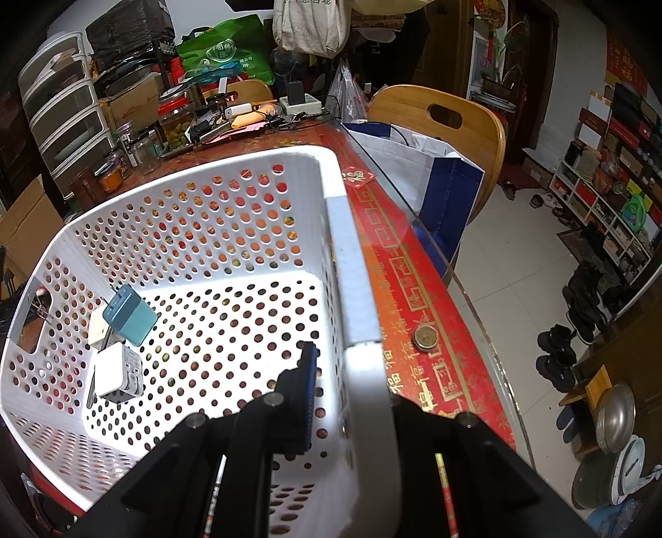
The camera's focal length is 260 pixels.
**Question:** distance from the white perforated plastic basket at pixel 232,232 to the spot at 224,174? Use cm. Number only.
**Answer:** 5.4

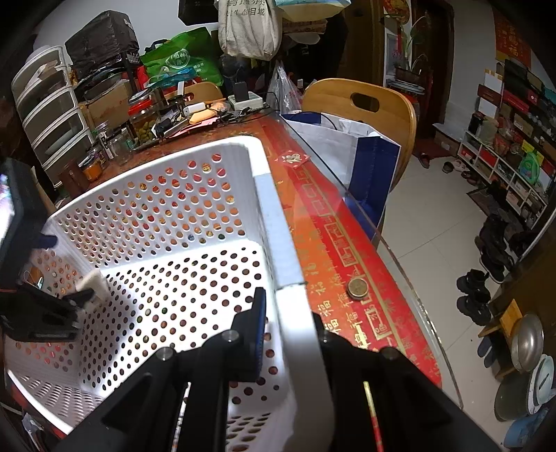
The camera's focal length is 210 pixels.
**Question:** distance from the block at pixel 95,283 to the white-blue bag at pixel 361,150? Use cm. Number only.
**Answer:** 56.7

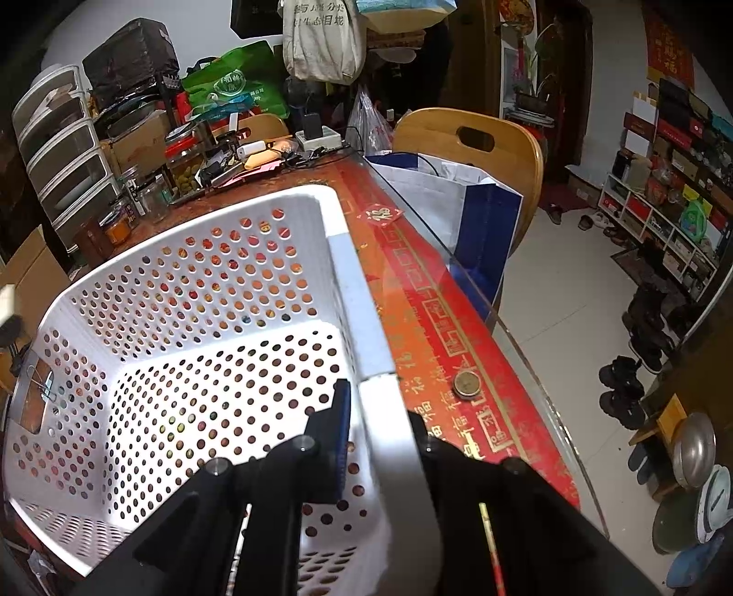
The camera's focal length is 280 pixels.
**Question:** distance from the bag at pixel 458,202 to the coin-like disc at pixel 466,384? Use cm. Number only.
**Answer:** 37.8

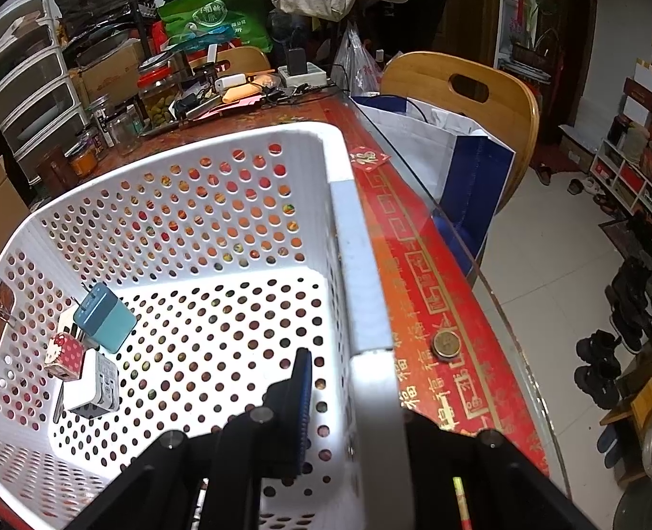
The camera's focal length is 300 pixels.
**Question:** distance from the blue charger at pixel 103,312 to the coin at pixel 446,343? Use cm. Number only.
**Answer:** 26.9

